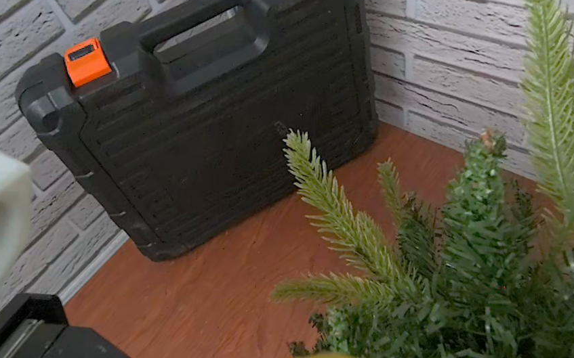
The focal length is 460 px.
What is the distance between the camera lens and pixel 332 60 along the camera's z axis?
552 millimetres

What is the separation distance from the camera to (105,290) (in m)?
0.640

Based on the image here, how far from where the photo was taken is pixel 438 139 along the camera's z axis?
0.673 meters

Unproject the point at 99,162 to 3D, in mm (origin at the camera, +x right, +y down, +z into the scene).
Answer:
(-196, -14, 514)

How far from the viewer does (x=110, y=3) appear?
25.74 inches

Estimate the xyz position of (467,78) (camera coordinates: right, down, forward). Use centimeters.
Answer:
(23.5, -12.0, 58.2)

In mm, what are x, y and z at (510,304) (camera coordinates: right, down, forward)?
(83, 43, 158)

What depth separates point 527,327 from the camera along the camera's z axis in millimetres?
153

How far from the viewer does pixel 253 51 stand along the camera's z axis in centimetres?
51.2

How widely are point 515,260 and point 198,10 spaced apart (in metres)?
0.419

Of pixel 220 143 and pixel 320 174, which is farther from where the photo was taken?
pixel 220 143

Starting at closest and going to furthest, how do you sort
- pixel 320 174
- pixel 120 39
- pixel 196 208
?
pixel 320 174, pixel 120 39, pixel 196 208

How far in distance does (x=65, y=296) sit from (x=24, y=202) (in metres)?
0.665

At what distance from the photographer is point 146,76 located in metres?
0.479

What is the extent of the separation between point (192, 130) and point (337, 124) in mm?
194

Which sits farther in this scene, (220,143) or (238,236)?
(238,236)

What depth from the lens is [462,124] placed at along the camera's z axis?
2.078 ft

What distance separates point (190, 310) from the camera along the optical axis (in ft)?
1.919

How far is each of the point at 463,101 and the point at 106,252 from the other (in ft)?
1.840

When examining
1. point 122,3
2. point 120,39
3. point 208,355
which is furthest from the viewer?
point 122,3

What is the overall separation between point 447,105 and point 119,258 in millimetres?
506

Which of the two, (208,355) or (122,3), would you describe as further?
(122,3)

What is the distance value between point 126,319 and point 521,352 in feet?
1.799
